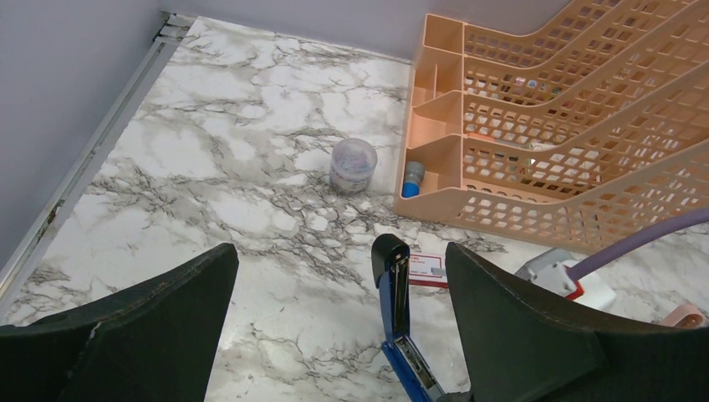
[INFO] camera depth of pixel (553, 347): 0.069 metres
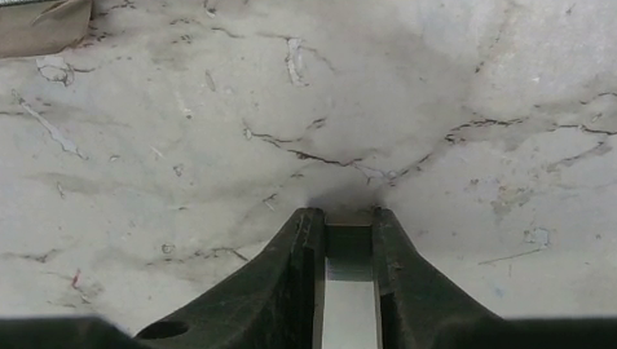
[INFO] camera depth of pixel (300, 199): 0.151 metres
